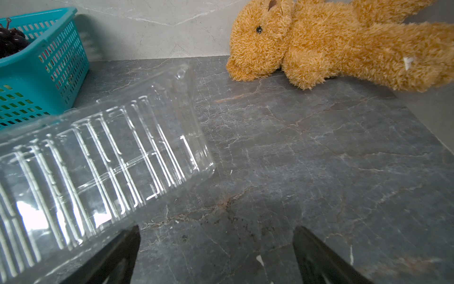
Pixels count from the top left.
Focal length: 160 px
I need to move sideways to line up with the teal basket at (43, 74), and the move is 26cm to the left.
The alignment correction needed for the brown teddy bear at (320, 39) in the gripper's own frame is 16cm to the right and 11cm up.
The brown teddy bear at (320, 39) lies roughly 29cm from the fingertips.
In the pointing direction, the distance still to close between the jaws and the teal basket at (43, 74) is 19cm.
